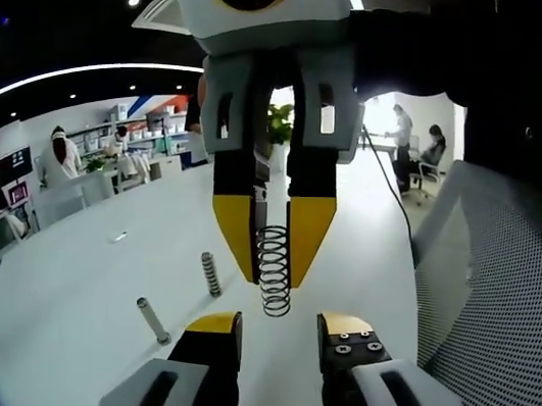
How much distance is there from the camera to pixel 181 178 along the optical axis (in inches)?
41.14

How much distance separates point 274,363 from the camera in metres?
0.149

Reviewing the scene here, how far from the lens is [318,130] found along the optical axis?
9.7cm

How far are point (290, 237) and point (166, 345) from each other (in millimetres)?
179

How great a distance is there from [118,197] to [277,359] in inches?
38.37

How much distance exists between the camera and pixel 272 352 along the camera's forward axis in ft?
0.530

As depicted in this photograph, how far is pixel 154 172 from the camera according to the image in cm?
251.1

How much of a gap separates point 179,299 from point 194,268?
2.73 inches

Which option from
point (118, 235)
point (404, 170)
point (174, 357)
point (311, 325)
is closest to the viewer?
point (174, 357)

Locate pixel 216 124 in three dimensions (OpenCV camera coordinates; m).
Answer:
(-0.029, -0.043, 0.110)

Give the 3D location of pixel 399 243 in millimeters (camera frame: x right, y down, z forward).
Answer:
(228, 67, 328)

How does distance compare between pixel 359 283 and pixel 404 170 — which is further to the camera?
pixel 404 170

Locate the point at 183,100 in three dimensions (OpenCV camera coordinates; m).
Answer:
(-1.908, -2.296, 4.093)

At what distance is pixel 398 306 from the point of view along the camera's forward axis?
0.194 metres

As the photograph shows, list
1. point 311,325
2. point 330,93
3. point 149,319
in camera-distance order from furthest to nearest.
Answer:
point 311,325, point 149,319, point 330,93

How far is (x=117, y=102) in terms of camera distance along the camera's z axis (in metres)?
3.049

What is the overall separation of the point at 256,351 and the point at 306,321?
0.061 m

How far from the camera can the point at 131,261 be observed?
31.2 cm

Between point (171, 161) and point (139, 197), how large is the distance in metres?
2.253

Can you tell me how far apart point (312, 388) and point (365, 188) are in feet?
2.134

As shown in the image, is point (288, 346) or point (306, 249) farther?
point (288, 346)

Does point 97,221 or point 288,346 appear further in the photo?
point 97,221

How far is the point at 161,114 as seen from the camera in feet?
11.351
